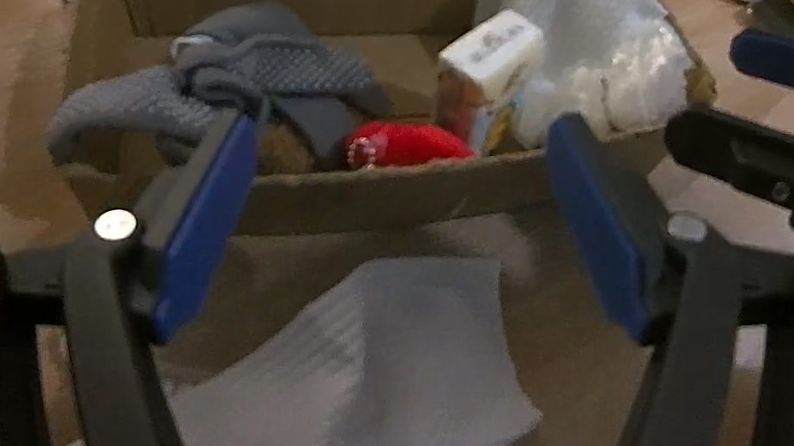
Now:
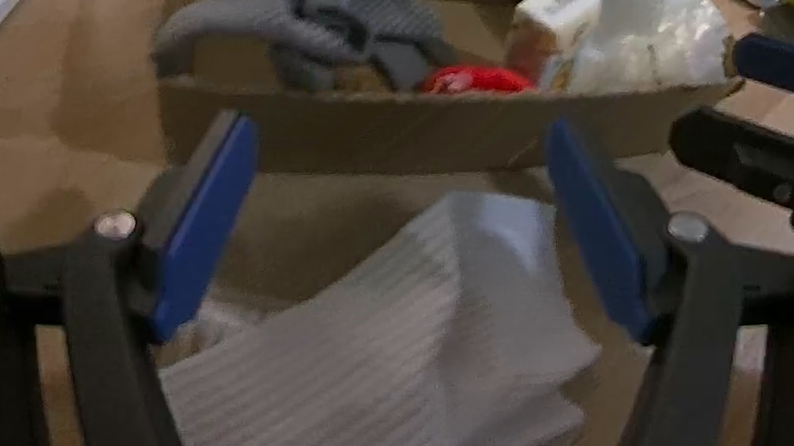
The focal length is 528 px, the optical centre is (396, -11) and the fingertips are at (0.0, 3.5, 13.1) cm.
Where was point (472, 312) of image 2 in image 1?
[390, 387]
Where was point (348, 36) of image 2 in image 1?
[243, 109]
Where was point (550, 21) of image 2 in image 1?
[475, 71]
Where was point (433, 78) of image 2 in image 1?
[349, 141]
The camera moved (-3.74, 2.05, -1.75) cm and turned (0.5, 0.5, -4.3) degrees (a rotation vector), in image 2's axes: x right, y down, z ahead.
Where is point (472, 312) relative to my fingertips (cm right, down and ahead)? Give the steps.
Same point in image 1: (390, 387)
Lens distortion: too large to triangulate
Depth by eye ~ 13.4 cm
Right of the camera ~ 2.3 cm
Down from the camera ~ 9.6 cm
Offset = (right, down, depth) - fingertips = (2.3, 9.6, 13.4) - (0.0, 3.5, 13.1) = (2.3, 6.1, 0.3) cm
Between the fingers? no
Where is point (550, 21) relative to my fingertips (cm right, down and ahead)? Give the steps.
Same point in image 1: (475, 71)
Lens distortion: small
With the camera's turn undone = (475, 71) rotated by (-0.5, -0.5, 4.3) degrees = (464, 81)
Parallax in x = 464 - 550 = -86 px
Pixels from centre = 464 - 396 = 68 px
Depth = (focal length * move right - pixels from centre * move ahead) / parallax = (528 * (-3.74) - 68 * (-1.75)) / (-86) = (-1974.72 - (-119)) / (-86) = -1855.72 / (-86) = 21.6 cm
Right of the camera ~ 6.5 cm
Down from the camera ~ 1.3 cm
Offset = (right, down, depth) - fingertips = (6.5, 1.3, 21.6) - (0.0, 3.5, 13.1) = (6.5, -2.2, 8.5) cm
Between the fingers? no
